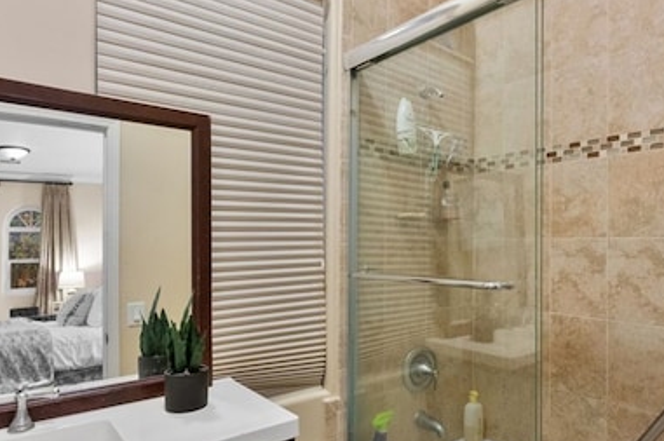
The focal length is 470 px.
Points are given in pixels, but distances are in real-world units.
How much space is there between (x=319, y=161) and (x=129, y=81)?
0.57 meters

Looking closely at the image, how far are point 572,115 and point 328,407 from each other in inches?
53.4

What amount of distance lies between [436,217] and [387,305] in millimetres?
357

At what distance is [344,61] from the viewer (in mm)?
1669

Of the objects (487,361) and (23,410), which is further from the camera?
(487,361)

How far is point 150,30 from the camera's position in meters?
1.35

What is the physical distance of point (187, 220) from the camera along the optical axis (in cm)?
138

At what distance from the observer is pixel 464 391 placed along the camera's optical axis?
1519mm

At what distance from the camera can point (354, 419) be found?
1.66m

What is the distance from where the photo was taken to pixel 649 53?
145 cm

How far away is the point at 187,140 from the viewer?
4.57 feet

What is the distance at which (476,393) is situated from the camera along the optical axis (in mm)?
1486

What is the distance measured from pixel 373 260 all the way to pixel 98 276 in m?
0.83

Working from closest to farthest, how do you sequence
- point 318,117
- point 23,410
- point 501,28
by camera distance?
point 23,410 < point 501,28 < point 318,117

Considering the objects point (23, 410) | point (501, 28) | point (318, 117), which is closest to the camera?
point (23, 410)

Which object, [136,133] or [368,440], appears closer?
[136,133]

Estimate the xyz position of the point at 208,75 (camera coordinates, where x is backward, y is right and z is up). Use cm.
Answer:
(-143, -34, 41)

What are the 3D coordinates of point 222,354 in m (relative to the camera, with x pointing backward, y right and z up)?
(-1.41, -0.31, -0.39)

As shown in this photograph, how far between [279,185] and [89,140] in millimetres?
506

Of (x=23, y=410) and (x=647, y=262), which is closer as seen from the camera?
(x=23, y=410)

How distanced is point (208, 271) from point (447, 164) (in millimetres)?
830

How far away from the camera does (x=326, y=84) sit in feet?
5.36

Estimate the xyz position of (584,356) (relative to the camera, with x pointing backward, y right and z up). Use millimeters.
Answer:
(-1586, 920, -494)
